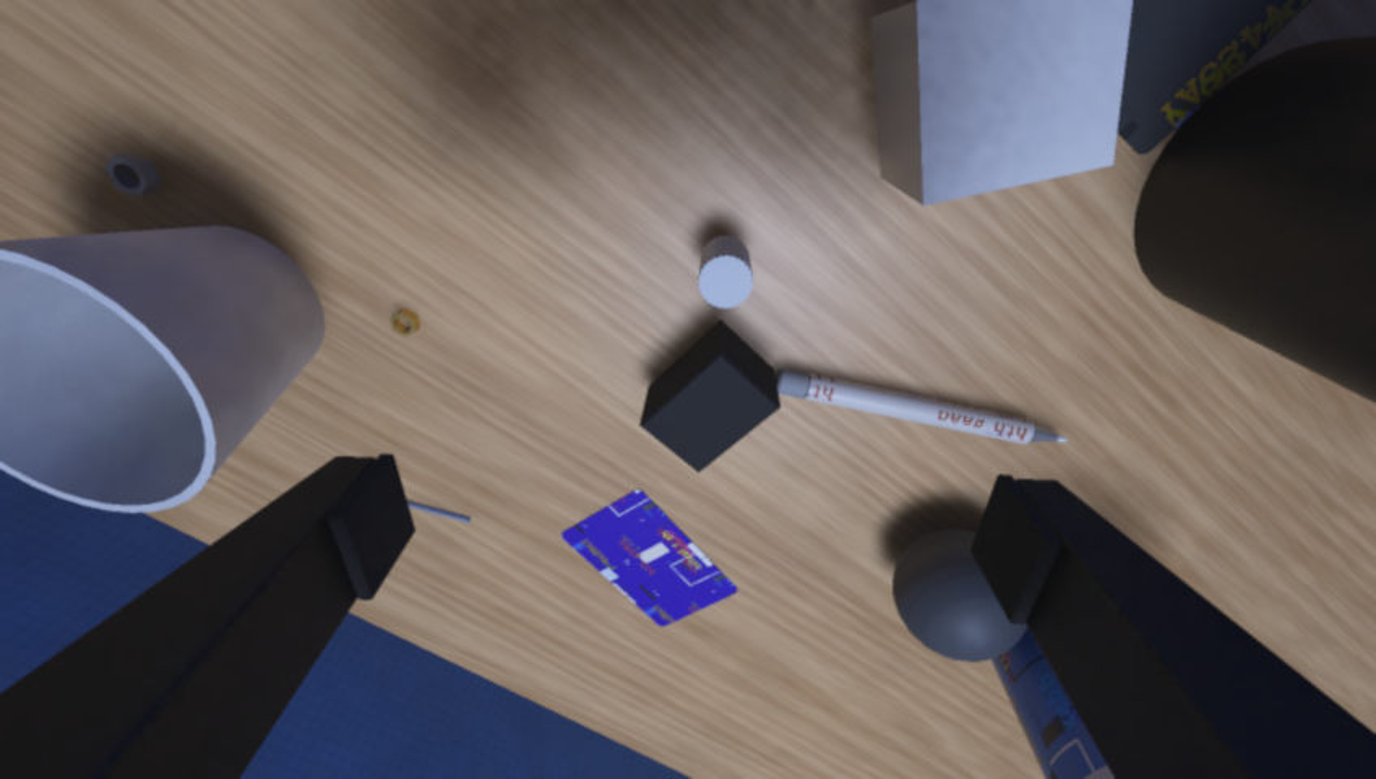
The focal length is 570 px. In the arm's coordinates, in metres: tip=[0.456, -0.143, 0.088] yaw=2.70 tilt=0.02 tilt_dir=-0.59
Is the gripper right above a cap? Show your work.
Cap: at (726, 271)
Spot straight below the gripper: (706, 289)
Error right in the picture ≈ 0.006 m
Error up in the picture ≈ 0.006 m
Picture right, in the arm's axes = (cos(yaw), sin(yaw)) = (cos(2.70), sin(2.70)) = (-0.904, 0.427)
Picture up, in the arm's axes = (-sin(yaw), cos(yaw)) = (-0.427, -0.904)
Move = error right × picture right + error up × picture up = 0.006 × (-0.904, 0.427) + 0.006 × (-0.427, -0.904) = (-0.008, -0.003) m
Target = tip + move = (0.456, -0.143) + (-0.008, -0.003) = (0.448, -0.146) m
Distance to move = √((-0.008)² + (-0.003)²) = 0.009 m
Lined up (within 0.02 m)? 0.009 < 0.02, so yes
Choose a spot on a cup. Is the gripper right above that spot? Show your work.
Cup: at (116, 387)
Spot straight below the gripper: (706, 289)
Error right in the picture ≈ -0.221 m
Error up in the picture ≈ -0.043 m
Picture right, in the arm's axes = (cos(yaw), sin(yaw)) = (cos(2.70), sin(2.70)) = (-0.904, 0.427)
Picture up, in the arm's axes = (-sin(yaw), cos(yaw)) = (-0.427, -0.904)
Move = error right × picture right + error up × picture up = -0.221 × (-0.904, 0.427) + (-0.043) × (-0.427, -0.904) = (0.218, -0.055) m
Target = tip + move = (0.456, -0.143) + (0.218, -0.055) = (0.674, -0.198) m
Distance to move = √(0.218² + (-0.055)²) = 0.225 m
Lined up (within 0.02 m)? 0.225 ≥ 0.02, so no
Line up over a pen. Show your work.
Pen: at (911, 408)
Spot straight below the gripper: (706, 289)
Error right in the picture ≈ 0.086 m
Error up in the picture ≈ -0.054 m
Picture right, in the arm's axes = (cos(yaw), sin(yaw)) = (cos(2.70), sin(2.70)) = (-0.904, 0.427)
Picture up, in the arm's axes = (-sin(yaw), cos(yaw)) = (-0.427, -0.904)
Move = error right × picture right + error up × picture up = 0.086 × (-0.904, 0.427) + (-0.054) × (-0.427, -0.904) = (-0.055, 0.086) m
Target = tip + move = (0.456, -0.143) + (-0.055, 0.086) = (0.401, -0.057) m
Distance to move = √((-0.055)² + 0.086²) = 0.102 m
Lined up before the move (within 0.02 m)? 0.102 ≥ 0.02, so no
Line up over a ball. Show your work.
Ball: at (951, 599)
Spot straight below the gripper: (706, 289)
Error right in the picture ≈ 0.106 m
Error up in the picture ≈ -0.124 m
Picture right, in the arm's axes = (cos(yaw), sin(yaw)) = (cos(2.70), sin(2.70)) = (-0.904, 0.427)
Picture up, in the arm's axes = (-sin(yaw), cos(yaw)) = (-0.427, -0.904)
Move = error right × picture right + error up × picture up = 0.106 × (-0.904, 0.427) + (-0.124) × (-0.427, -0.904) = (-0.043, 0.157) m
Target = tip + move = (0.456, -0.143) + (-0.043, 0.157) = (0.413, 0.014) m
Distance to move = √((-0.043)² + 0.157²) = 0.163 m
Lined up before the move (within 0.02 m)? 0.163 ≥ 0.02, so no
